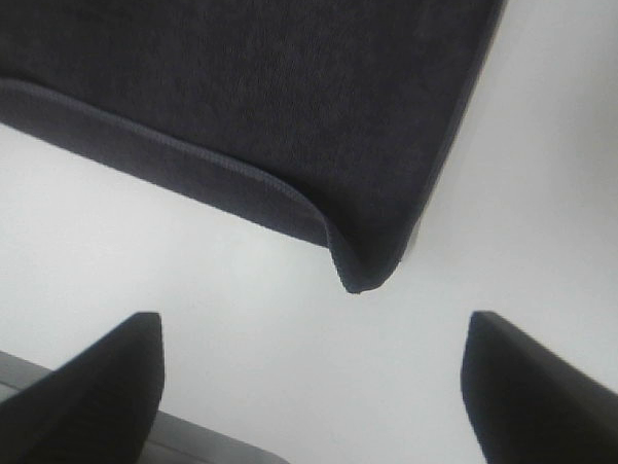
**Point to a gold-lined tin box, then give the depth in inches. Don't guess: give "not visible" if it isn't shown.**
not visible

**Can you see the towel?**
yes

